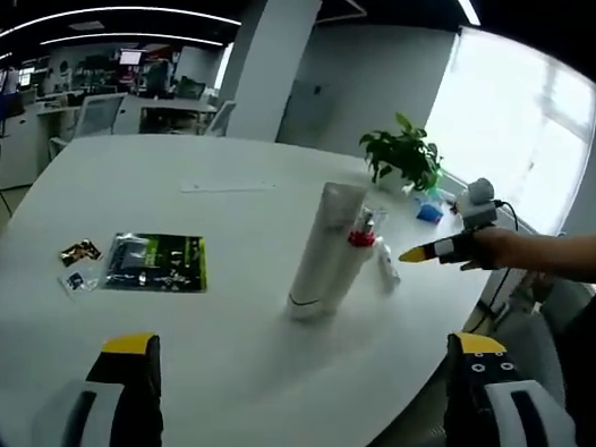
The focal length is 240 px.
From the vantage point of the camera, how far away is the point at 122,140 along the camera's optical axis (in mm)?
727

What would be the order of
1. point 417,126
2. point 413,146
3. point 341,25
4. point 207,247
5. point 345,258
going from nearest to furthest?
point 345,258
point 207,247
point 413,146
point 417,126
point 341,25

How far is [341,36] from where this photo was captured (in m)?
2.89

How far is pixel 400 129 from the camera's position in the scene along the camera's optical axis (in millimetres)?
2484

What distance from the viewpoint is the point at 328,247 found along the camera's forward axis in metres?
0.25

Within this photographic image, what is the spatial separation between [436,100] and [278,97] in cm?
199.2

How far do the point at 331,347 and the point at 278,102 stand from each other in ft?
10.56

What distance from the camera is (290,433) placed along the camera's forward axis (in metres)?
0.17

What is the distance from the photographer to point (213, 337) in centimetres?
24.2

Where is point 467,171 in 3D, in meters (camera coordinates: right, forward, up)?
(1.729, 1.977, 0.542)

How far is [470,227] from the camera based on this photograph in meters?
0.31

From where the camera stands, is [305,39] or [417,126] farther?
[305,39]

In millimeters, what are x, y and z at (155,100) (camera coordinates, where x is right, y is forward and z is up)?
(-1639, 2141, 1416)

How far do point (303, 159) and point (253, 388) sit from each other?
101.2 centimetres

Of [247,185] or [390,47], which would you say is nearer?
[247,185]

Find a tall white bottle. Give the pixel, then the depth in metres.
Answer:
(326,252), 0.252 metres

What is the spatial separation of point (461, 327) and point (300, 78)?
422.0 cm

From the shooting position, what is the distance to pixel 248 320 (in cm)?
28.0
